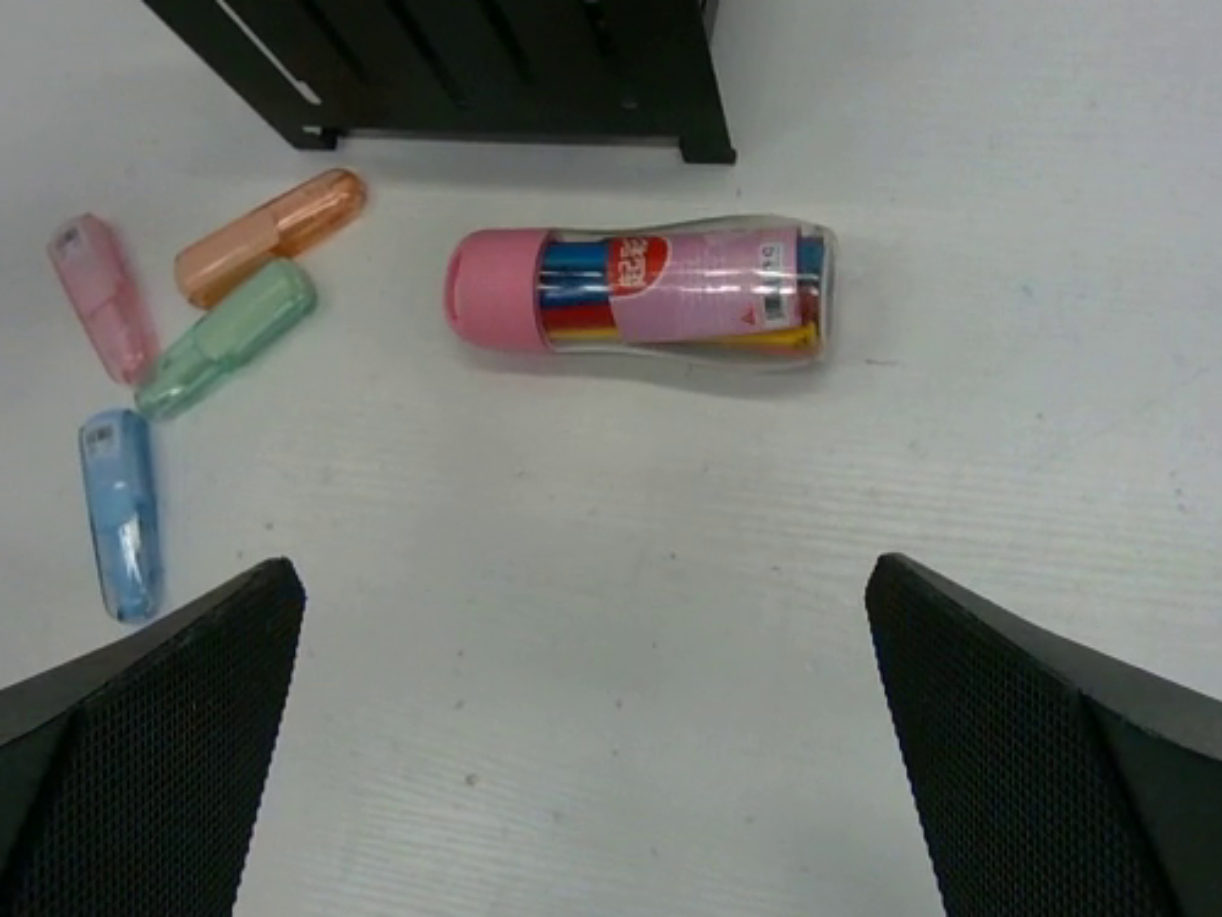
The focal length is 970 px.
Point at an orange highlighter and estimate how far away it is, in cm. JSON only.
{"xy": [321, 206], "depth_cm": 38.0}
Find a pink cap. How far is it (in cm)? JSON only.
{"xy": [490, 284], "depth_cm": 32.1}
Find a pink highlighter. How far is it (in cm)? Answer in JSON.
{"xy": [89, 255], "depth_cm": 40.2}
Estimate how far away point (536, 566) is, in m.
0.333
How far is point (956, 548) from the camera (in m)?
0.299
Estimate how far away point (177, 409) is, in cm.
38.4
